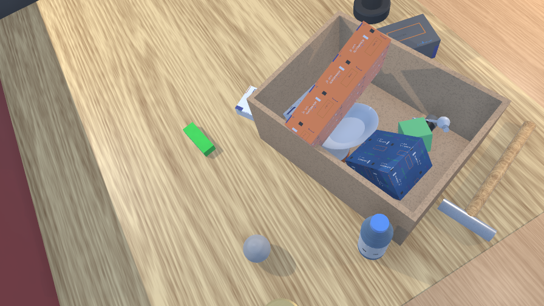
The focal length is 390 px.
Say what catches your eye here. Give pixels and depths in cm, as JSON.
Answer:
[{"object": "hammer", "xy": [488, 187], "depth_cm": 79.2}, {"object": "box", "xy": [340, 85], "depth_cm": 66.2}, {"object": "bottle", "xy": [374, 237], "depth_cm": 66.8}]

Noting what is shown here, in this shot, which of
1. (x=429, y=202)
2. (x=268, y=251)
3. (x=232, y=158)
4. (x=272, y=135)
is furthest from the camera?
(x=232, y=158)

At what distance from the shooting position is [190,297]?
2.642ft

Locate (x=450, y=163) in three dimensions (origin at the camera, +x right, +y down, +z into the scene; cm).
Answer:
(38.9, 2.2, 85.0)

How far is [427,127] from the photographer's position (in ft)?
2.521

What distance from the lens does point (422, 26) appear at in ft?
3.114

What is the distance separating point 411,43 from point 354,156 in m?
0.368

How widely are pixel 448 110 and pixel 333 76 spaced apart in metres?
0.330

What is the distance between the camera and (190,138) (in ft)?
3.137

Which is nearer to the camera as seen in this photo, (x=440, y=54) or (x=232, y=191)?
(x=232, y=191)

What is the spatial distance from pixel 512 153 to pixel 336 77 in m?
0.442

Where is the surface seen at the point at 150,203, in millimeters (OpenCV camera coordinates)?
(-287, 118, 916)

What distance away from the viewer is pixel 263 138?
3.045 feet

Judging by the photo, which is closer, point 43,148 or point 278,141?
point 278,141

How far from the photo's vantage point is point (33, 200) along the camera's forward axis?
967 millimetres

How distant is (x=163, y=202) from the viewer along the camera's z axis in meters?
0.912

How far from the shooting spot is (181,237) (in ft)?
2.844

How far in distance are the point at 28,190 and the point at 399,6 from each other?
109.0 cm
